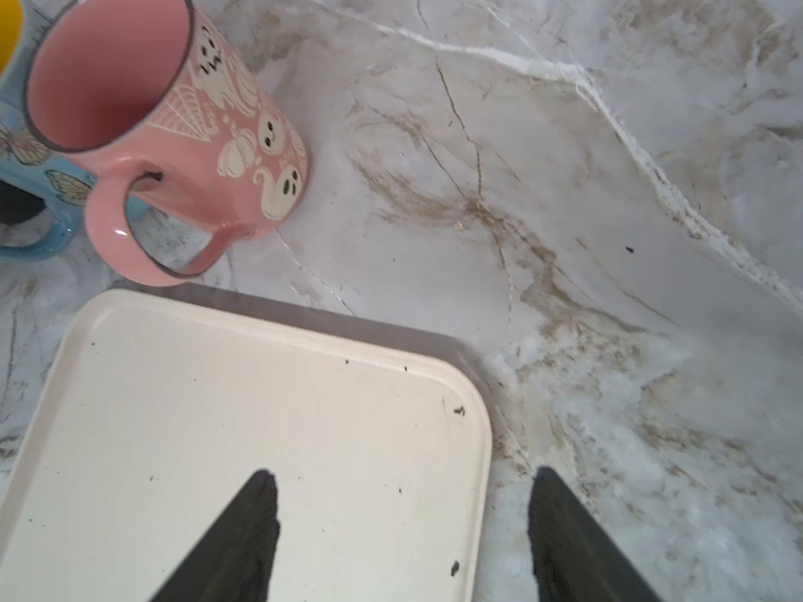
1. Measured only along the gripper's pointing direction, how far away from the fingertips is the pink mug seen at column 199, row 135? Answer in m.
Around 0.131 m forward.
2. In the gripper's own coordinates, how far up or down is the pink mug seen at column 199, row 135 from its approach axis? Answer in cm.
Move the gripper 4.0 cm up.
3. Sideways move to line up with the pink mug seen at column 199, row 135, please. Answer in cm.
8.7 cm left, more or less.
